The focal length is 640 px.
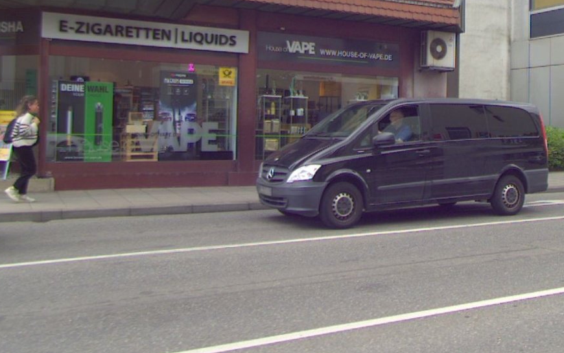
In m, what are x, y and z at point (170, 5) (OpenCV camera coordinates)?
(-2.19, -3.28, 12.77)

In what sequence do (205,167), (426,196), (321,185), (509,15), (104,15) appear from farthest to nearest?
1. (509,15)
2. (205,167)
3. (104,15)
4. (426,196)
5. (321,185)

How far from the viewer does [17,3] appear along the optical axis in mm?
12301

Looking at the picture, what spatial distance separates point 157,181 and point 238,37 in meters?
3.31

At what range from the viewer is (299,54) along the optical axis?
14343mm

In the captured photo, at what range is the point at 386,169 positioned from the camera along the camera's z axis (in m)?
9.34

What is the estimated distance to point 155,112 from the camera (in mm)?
13354

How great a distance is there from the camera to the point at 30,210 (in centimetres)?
1000

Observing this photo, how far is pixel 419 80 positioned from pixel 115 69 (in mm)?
9742

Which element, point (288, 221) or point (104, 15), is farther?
point (104, 15)

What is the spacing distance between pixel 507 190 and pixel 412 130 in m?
2.03

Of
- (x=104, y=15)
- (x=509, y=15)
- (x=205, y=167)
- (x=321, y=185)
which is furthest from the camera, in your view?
(x=509, y=15)

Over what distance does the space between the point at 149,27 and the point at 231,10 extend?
1.83m

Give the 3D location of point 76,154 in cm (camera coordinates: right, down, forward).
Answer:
(-392, -44, 1283)

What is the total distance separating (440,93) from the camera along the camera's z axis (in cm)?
1596

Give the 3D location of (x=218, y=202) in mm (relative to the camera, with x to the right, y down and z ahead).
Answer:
(-1047, 414, 11206)

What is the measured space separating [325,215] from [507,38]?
692 inches

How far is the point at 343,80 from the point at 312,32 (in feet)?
11.7

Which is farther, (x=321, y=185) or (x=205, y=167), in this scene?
(x=205, y=167)

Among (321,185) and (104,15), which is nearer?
(321,185)

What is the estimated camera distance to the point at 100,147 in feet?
42.5

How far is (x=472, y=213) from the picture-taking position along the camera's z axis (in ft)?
33.7

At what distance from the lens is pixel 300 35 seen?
46.9 ft
